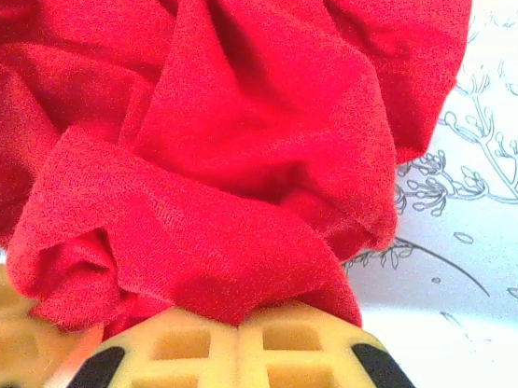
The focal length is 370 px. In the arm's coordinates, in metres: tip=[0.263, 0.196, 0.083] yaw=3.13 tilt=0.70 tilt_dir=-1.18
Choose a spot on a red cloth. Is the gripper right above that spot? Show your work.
Red cloth: at (178, 122)
Going straight down, the gripper lands at: (287, 276)
Gap right in the picture ≈ -0.023 m
Gap up in the picture ≈ 0.055 m
Picture right, in the arm's axes = (cos(yaw), sin(yaw)) = (cos(3.13), sin(3.13)) = (-1.000, 0.012)
Picture up, in the arm's axes = (-sin(yaw), cos(yaw)) = (-0.012, -1.000)
Move = gap right · picture right + gap up · picture up = -0.023 · (-1.000, 0.012) + 0.055 · (-0.012, -1.000) = (0.022, -0.055) m
Target = tip + move = (0.263, 0.196) + (0.022, -0.055) = (0.285, 0.141) m
Distance to move = √(0.022² + (-0.055)²) = 0.059 m
Lined up (within 0.02 m)? 0.059 ≥ 0.02, so no
